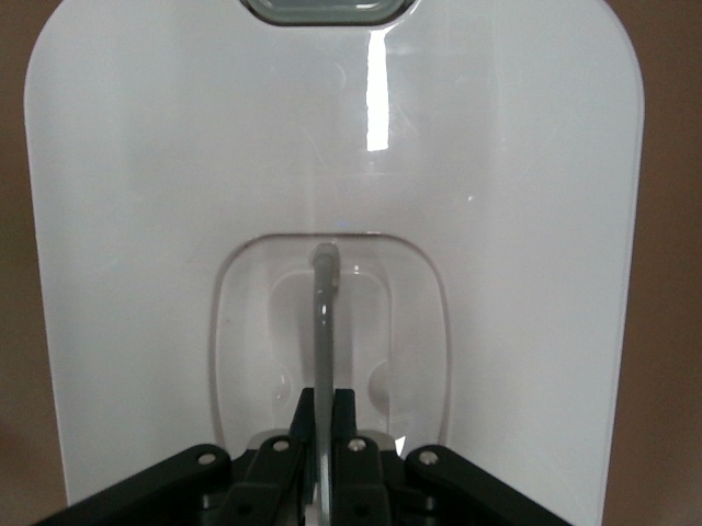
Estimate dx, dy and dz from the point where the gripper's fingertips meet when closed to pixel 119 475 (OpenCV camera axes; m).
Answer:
(-0.083, 0.020, 0.003)

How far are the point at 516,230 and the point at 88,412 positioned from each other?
0.572 ft

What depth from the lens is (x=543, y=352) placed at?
155mm

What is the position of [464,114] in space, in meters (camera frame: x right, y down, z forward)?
(0.037, -0.051, 0.141)

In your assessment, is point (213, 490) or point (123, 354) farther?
point (123, 354)

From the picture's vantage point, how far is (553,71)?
0.449 feet

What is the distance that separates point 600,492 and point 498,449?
4.5cm

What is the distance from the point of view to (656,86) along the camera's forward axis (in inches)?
7.02

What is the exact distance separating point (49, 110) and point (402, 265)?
0.132 metres

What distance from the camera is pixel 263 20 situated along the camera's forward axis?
0.448 feet

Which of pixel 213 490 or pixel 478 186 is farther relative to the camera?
pixel 478 186

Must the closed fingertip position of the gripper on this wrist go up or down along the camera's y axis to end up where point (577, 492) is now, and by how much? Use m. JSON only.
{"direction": "down", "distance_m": 0.027}

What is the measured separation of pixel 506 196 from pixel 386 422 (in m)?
0.097

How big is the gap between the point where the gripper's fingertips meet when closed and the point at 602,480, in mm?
110

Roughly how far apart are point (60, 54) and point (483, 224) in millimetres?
152

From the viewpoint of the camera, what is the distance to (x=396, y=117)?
141mm

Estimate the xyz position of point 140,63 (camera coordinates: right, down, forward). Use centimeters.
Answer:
(-7.0, -6.7, 13.8)

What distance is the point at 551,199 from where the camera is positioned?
0.478 ft

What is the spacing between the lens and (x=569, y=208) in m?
0.146

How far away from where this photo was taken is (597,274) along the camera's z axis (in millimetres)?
149

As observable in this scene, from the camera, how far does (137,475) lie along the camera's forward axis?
0.104 meters

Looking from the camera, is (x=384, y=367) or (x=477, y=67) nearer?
(x=477, y=67)

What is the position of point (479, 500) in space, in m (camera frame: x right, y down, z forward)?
(0.028, 0.052, 0.094)

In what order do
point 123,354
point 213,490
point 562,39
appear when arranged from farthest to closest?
point 123,354, point 562,39, point 213,490

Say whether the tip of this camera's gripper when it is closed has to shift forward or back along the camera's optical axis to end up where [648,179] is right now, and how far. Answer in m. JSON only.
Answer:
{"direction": "forward", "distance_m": 0.023}

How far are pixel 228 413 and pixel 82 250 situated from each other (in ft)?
0.267

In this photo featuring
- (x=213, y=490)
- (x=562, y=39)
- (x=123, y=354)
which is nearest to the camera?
(x=213, y=490)
